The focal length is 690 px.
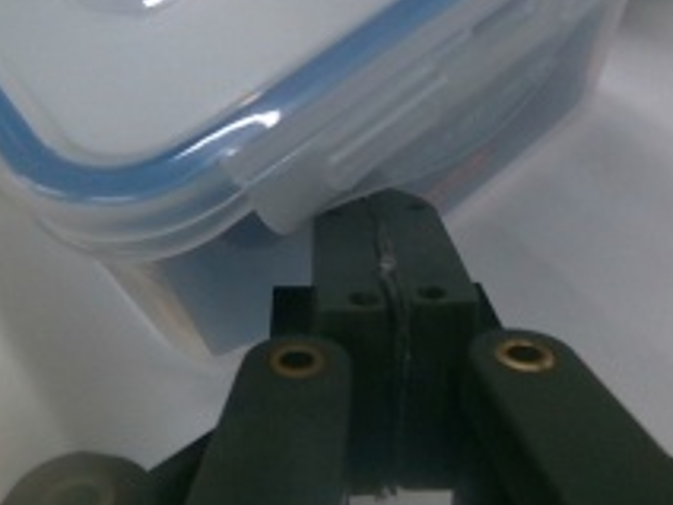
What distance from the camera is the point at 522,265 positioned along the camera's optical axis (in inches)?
5.77

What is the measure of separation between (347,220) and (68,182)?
0.126 ft

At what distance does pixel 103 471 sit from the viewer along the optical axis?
2.26 inches

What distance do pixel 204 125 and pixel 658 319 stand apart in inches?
3.96

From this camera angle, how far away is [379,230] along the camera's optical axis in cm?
9.5

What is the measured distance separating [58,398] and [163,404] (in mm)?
26

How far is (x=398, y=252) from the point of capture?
8.9 cm

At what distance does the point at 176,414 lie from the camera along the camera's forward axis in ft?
0.437

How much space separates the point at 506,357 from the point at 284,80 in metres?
0.039

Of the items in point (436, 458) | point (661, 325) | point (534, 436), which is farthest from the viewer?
point (661, 325)

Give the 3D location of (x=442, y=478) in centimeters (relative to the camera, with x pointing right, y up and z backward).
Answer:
(1.2, -2.6, -8.3)

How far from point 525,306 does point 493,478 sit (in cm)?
7.5

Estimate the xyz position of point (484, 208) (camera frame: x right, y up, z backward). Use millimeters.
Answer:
(32, 10, -152)

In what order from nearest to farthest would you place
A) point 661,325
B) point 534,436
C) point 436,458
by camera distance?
point 534,436
point 436,458
point 661,325

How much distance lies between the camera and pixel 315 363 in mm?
71

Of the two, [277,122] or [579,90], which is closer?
[277,122]

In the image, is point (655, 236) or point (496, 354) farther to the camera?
point (655, 236)

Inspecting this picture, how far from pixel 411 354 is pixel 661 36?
128 millimetres

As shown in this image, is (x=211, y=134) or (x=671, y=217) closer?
(x=211, y=134)

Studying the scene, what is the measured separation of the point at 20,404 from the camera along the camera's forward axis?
0.148 m

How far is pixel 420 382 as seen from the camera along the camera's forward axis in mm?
80

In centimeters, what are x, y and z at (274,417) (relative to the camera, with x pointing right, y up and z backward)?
(-0.6, -1.5, -6.3)

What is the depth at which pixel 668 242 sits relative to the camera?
0.466 feet
